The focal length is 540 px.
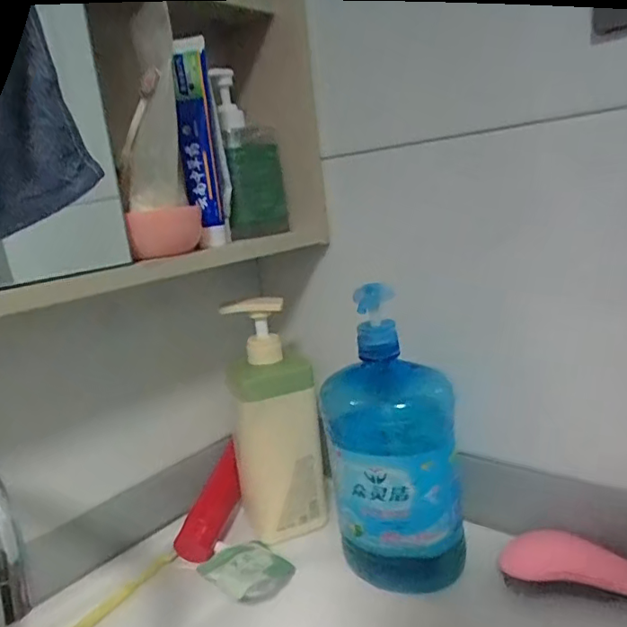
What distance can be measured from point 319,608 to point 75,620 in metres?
0.21

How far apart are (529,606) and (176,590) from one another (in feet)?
0.99

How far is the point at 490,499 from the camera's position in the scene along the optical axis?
0.51 metres

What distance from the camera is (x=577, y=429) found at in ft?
2.53

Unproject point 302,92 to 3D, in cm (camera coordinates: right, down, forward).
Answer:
(-1.1, -22.5, 55.0)

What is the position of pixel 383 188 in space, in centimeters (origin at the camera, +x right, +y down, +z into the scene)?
(7.3, -13.2, 57.1)

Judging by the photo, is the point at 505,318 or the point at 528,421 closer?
the point at 505,318

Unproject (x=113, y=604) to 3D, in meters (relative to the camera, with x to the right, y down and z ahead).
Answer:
(-0.176, 0.256, 0.477)

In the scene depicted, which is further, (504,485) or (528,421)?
(528,421)

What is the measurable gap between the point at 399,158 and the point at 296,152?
0.12 meters

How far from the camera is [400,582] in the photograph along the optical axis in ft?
1.52

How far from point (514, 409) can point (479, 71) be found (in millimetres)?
617

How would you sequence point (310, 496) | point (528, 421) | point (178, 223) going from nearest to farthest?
point (178, 223) < point (310, 496) < point (528, 421)

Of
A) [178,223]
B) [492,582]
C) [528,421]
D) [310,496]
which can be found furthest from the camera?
[528,421]

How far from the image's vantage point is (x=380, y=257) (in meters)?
0.66

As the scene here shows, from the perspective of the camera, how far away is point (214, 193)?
0.47m

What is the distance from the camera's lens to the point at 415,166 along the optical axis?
20.62 inches

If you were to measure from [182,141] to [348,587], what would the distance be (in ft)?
1.40

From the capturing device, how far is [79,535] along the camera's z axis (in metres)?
0.50

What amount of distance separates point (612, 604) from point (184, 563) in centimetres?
37.6

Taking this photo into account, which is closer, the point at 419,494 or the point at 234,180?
the point at 419,494

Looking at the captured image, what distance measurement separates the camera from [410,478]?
0.43m

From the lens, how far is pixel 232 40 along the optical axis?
1.913ft
